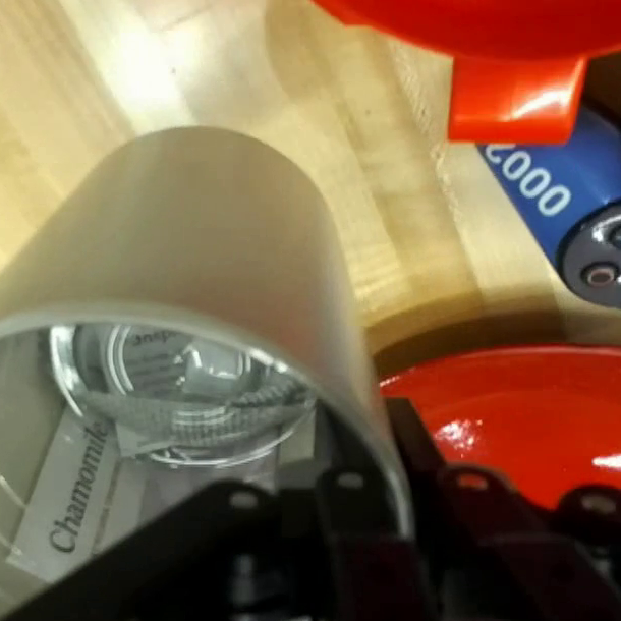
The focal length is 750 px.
If the left and right halves of the photo were swapped, would the handle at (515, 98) end up in the left half? yes
Suppose the handle gets bumped rightward in the photo. Does that move it toward the centre? no
